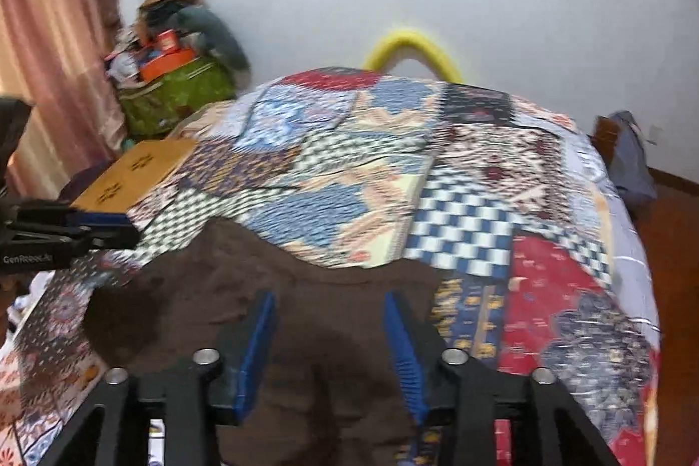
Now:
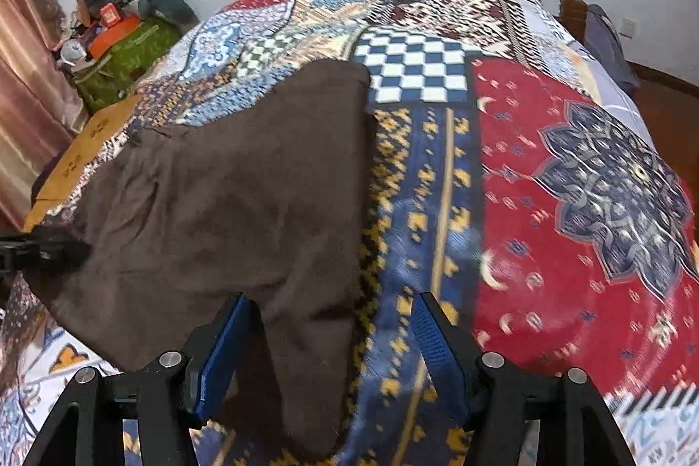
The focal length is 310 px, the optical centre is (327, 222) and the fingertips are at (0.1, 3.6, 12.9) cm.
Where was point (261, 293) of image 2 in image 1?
[337, 420]
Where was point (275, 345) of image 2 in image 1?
[341, 455]
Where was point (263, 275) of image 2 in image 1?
[338, 408]
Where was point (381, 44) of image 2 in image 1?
[442, 198]
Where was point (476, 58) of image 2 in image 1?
[518, 234]
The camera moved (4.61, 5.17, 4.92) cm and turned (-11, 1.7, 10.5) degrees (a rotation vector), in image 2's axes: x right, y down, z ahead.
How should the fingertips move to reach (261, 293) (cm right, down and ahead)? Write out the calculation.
Same point in image 1: (337, 420)
Lens distortion: too large to triangulate
Depth by eye ≈ 12.2 cm
Right of the camera = (x - centre x) · depth / focal length = (261 - 327) · 12.2 / 310 = -2.6 cm
Down from the camera = (y - centre y) · depth / focal length = (293 - 222) · 12.2 / 310 = 2.8 cm
From the fingertips = (right, down, depth) - fingertips = (-2.6, 2.8, 12.2) - (0.1, 3.6, 12.9) = (-2.7, -0.8, -0.7) cm
Between the fingers? maybe
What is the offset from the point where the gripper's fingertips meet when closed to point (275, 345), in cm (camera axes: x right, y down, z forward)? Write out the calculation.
Same point in image 1: (341, 455)
Lens distortion: too large to triangulate
Depth by eye ≈ 11.2 cm
Right of the camera ≈ -2.0 cm
Down from the camera ≈ 4.8 cm
From the fingertips = (right, down, depth) - fingertips = (-2.0, 4.8, 11.2) - (0.1, 3.6, 12.9) = (-2.1, 1.2, -1.7) cm
Between the fingers? maybe
